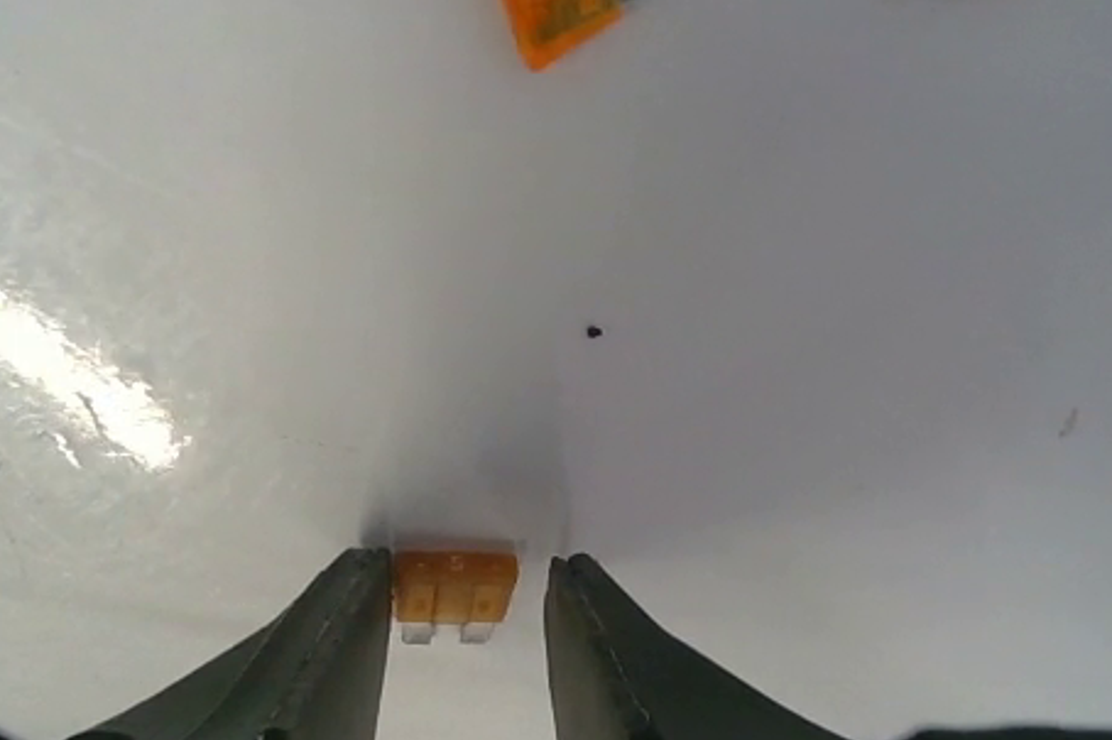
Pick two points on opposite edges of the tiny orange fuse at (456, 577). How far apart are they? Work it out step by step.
Physical size ≈ 1.2 cm
Edge pixels: (456, 552), (456, 626)
Size in the image = 626 − 552 = 74 px
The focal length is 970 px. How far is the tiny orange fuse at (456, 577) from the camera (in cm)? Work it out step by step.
Distance = focal length × physical size ÷ size in the image = 970 × 1.2 ÷ 74 = 15.7 cm
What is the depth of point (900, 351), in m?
0.140
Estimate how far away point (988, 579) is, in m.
0.170
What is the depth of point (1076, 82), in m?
0.120
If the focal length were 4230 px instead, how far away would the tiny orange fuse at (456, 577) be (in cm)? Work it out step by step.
Distance = focal length × physical size ÷ size in the image = 4230 × 1.2 ÷ 74 = 68.6 cm
